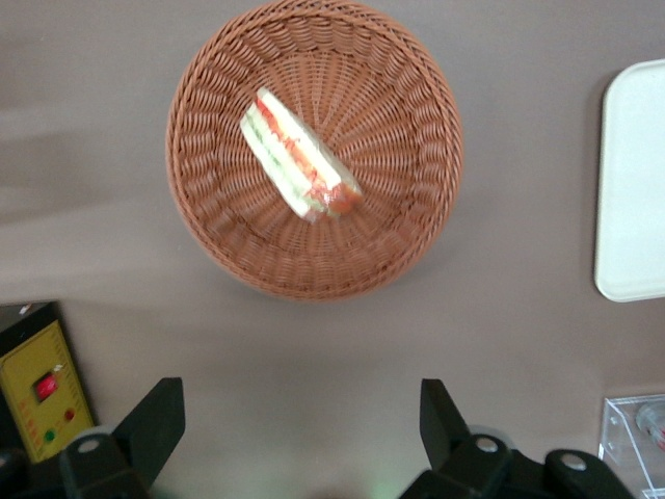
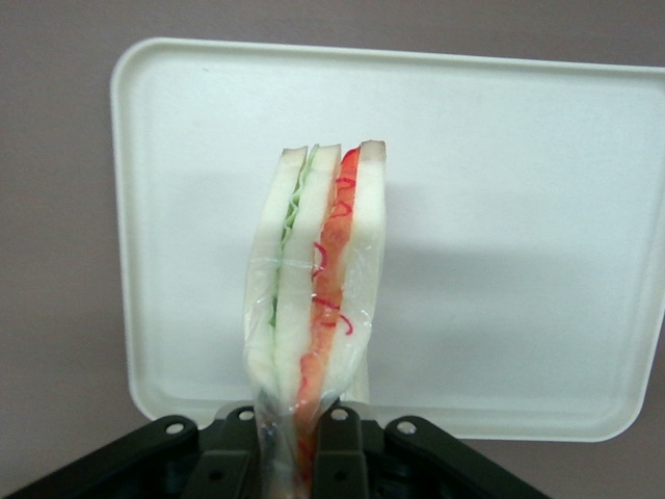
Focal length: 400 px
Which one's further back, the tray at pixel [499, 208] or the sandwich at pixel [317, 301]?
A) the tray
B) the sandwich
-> A
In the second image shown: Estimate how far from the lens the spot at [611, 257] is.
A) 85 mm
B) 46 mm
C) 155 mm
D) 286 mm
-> D
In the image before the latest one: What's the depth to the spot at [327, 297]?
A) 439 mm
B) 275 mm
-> A
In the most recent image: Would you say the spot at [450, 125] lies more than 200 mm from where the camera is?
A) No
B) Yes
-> B
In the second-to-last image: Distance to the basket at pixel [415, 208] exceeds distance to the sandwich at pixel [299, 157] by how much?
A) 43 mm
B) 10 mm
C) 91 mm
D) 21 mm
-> C
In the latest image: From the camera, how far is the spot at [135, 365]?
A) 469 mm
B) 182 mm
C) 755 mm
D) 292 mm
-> D
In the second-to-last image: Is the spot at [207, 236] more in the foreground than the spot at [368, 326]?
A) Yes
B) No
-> A
